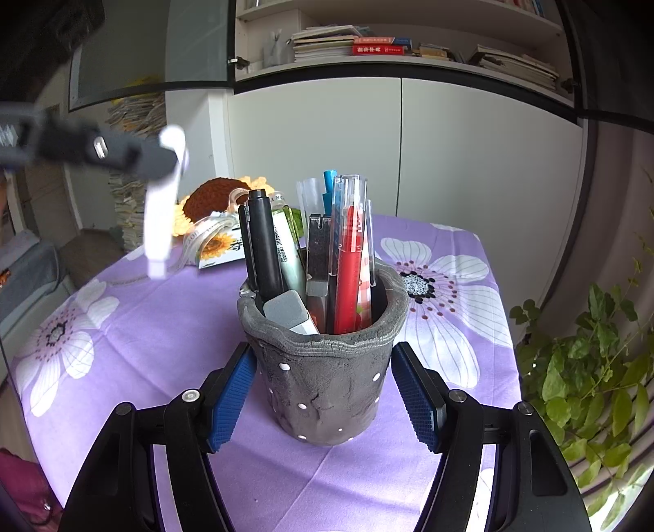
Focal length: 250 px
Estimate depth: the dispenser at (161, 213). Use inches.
The dispenser at (161, 213) sits about 4 inches away.

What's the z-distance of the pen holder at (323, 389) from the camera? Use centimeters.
Around 9 centimeters.

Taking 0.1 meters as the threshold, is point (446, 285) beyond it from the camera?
yes

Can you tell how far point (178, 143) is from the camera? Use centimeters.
Around 9 centimeters.

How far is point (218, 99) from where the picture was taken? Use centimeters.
Estimated at 58 centimeters.

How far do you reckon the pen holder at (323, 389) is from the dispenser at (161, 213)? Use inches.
Just about 4 inches.

